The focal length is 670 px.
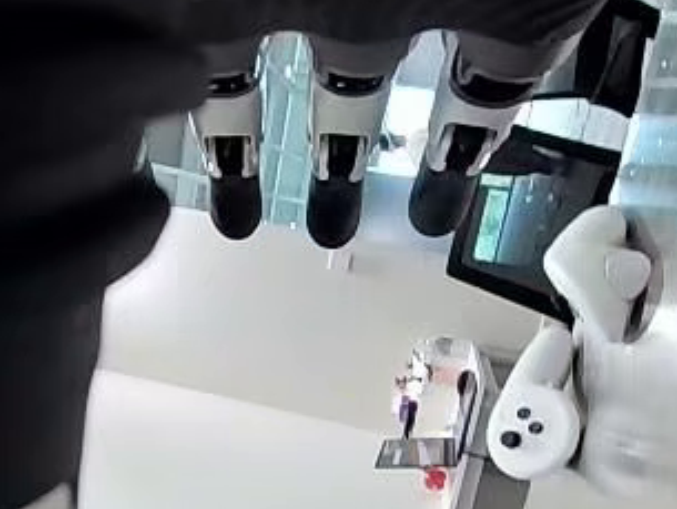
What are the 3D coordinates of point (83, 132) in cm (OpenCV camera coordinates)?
(-1.9, -0.9, 5.0)

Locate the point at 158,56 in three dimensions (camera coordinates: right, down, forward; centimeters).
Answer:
(-1.4, -1.6, 5.4)

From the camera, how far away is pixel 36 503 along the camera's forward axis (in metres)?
0.056

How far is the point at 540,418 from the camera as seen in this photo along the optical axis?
58.5cm

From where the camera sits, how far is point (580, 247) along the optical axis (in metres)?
0.542

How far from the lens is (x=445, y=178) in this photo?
0.597 feet

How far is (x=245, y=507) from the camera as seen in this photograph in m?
1.553

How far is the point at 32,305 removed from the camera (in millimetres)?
50

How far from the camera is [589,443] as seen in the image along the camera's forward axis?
51.6cm

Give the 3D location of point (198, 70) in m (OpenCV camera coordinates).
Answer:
(-0.012, -0.016, 0.061)

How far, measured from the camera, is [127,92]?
52 millimetres

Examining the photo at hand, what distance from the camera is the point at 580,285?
1.737ft
